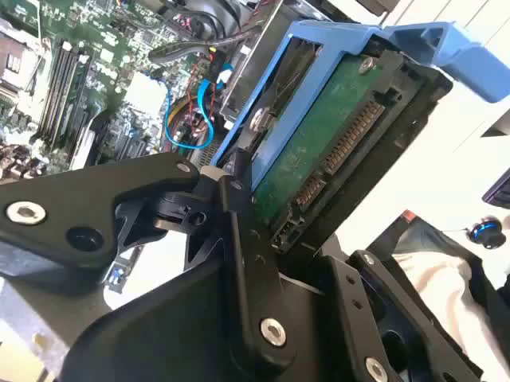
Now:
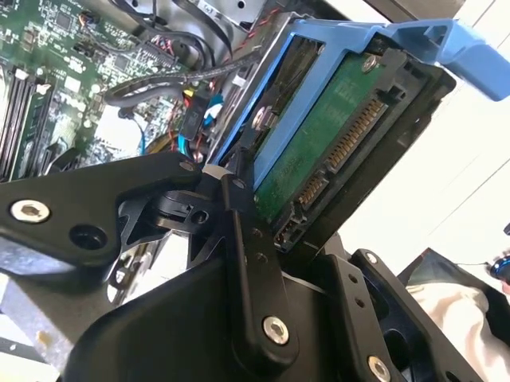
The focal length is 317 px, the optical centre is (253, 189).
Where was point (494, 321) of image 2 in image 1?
[476, 288]
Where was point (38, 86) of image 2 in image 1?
[81, 56]
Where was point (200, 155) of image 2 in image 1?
[212, 117]
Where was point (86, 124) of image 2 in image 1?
[117, 90]
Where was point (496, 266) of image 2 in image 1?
[475, 231]
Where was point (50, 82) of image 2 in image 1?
[89, 53]
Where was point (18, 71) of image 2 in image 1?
[65, 43]
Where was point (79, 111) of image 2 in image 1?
[111, 78]
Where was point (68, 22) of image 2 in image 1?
[106, 3]
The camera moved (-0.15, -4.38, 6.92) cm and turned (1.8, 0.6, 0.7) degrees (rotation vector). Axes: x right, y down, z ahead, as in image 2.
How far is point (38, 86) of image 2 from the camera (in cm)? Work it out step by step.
Same point in image 1: (81, 56)
Lens distortion: small
Corrected for the turn = (81, 56) rotated by (-1.8, -0.6, -0.7) degrees = (77, 69)
Parallax in x = 77 - 38 = 39 px
Pixels from centre = 77 - 253 = -176 px
Depth = (focal length * move right - pixels from centre * move ahead) / parallax = (317 * (-0.15) - (-176) * 6.92) / 39 = (-47.55 - (-1217.92)) / 39 = 1170.37 / 39 = 30.0 cm
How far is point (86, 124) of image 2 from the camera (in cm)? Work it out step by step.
Same point in image 1: (117, 90)
Lens distortion: small
Corrected for the turn = (117, 90) rotated by (-1.8, -0.6, -0.7) degrees = (113, 102)
Parallax in x = 113 - 86 = 27 px
Pixels from centre = 113 - 253 = -140 px
Depth = (focal length * move right - pixels from centre * move ahead) / parallax = (317 * (-0.15) - (-140) * 6.92) / 27 = (-47.55 - (-968.8)) / 27 = 921.25 / 27 = 34.1 cm
